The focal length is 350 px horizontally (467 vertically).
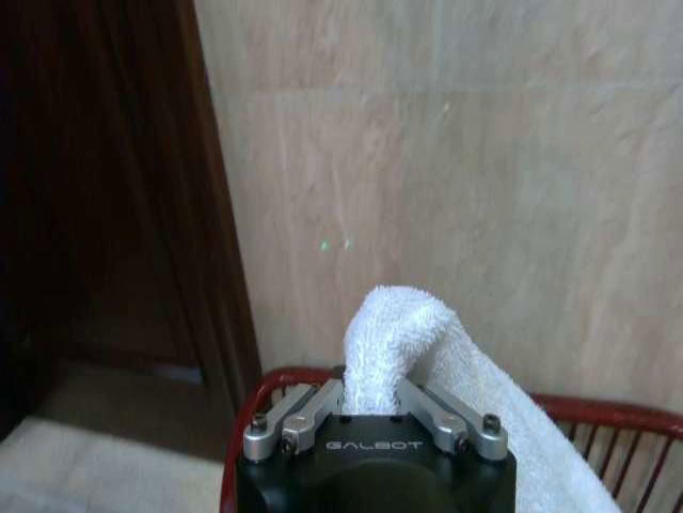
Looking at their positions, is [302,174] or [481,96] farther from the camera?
[302,174]

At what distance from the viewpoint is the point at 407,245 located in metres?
0.330

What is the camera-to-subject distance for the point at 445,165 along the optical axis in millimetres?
296

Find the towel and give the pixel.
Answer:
[427,353]

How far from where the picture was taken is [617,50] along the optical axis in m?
0.234

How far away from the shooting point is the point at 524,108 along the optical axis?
0.262 meters

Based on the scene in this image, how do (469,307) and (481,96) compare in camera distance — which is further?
(469,307)

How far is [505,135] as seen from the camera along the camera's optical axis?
0.898 ft

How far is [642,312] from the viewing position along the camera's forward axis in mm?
288

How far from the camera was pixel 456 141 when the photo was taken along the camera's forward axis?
28.6 cm

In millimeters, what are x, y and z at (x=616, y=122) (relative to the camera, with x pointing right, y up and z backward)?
(197, 75, -249)

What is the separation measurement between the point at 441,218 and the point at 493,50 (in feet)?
0.354

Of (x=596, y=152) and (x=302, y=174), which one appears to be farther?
(x=302, y=174)

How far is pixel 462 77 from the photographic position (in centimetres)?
26.6

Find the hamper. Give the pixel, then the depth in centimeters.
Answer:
[619,428], 28.9 centimeters

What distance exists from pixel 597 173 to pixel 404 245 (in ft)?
0.514

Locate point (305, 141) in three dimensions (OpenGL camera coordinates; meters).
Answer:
(-0.035, 0.082, -0.317)

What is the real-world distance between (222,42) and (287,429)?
27.2 cm

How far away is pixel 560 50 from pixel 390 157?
135 millimetres
